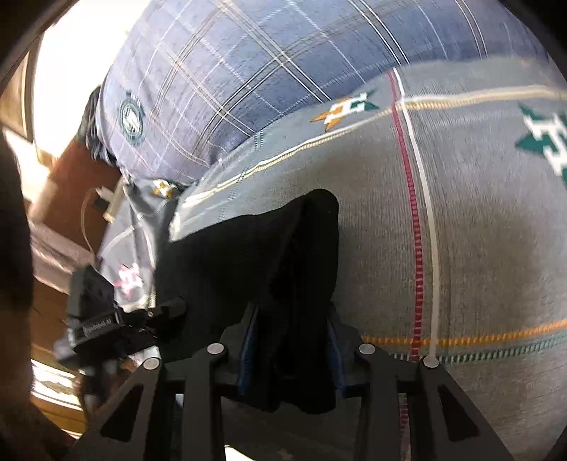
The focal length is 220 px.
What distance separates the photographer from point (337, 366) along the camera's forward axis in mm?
74

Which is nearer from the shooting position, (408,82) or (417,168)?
(417,168)

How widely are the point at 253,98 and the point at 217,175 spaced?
16.2 cm

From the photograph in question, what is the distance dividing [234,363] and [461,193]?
0.531 ft

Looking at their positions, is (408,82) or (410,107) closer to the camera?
(410,107)

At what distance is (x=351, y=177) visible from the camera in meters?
0.173

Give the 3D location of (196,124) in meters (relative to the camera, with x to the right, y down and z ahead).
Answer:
(-0.189, -0.264, 0.374)

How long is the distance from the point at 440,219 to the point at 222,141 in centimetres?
42.9

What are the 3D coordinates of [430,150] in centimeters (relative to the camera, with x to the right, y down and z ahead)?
(11.2, -7.8, 12.9)

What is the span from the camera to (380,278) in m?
0.130

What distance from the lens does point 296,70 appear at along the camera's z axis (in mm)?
255

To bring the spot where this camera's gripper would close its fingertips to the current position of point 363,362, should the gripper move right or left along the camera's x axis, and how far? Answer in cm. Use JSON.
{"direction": "right", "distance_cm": 2.8}

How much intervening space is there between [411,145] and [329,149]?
0.292 ft

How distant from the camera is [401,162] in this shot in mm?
144

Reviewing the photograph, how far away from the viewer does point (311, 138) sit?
0.786 ft

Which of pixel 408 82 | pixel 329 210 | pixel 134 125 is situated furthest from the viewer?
pixel 134 125

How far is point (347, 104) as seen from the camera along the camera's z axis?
0.238 m

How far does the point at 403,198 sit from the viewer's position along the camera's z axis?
0.445 feet

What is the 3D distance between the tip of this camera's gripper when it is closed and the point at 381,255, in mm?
70

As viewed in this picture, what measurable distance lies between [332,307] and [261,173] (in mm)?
218

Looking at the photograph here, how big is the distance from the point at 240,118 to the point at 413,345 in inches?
16.77

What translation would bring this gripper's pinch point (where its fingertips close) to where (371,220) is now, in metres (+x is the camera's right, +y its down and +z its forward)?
(0.060, -0.058, 0.018)

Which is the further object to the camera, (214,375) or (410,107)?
(410,107)

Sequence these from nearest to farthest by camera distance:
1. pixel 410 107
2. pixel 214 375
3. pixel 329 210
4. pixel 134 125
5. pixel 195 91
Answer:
pixel 214 375 < pixel 329 210 < pixel 410 107 < pixel 195 91 < pixel 134 125

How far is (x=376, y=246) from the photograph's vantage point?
139 mm

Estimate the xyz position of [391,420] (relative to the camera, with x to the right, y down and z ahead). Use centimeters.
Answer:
(3.0, 4.9, 4.2)

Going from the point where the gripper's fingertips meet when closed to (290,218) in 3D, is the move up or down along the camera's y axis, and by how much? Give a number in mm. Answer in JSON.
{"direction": "up", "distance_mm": 54}
